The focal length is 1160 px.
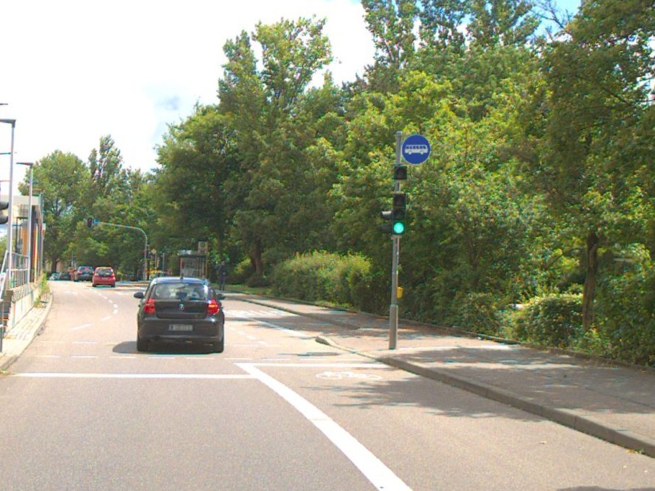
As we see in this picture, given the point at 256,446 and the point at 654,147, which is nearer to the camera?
the point at 256,446

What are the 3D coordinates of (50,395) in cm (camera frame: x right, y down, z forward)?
(-345, 178, 1422)

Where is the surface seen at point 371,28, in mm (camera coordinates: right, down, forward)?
(2844, -13667, 77787)

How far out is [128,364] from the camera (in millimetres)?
19241

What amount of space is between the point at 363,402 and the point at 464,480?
5277mm

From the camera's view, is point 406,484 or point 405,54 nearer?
point 406,484

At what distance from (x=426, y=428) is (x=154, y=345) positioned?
10937 mm

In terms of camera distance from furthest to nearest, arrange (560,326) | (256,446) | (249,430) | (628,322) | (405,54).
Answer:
1. (405,54)
2. (560,326)
3. (628,322)
4. (249,430)
5. (256,446)

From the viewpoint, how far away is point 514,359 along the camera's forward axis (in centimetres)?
2056

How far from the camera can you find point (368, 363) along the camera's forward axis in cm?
2033

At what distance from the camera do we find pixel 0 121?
22477 millimetres

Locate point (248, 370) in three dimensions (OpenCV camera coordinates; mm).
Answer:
(-1249, 1887, 18349)

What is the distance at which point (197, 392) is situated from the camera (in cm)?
1489

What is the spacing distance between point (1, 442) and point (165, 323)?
11098mm

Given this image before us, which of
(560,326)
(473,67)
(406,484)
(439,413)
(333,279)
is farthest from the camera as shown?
(473,67)

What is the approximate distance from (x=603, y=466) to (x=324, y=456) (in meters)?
2.25

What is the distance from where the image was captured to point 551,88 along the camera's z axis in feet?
58.2

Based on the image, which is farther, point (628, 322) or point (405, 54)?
point (405, 54)

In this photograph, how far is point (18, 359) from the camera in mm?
19177

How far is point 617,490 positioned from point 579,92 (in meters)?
9.74

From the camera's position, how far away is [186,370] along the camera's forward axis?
1810cm

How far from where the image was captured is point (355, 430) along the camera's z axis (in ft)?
37.9

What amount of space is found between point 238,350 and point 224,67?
58.0 m
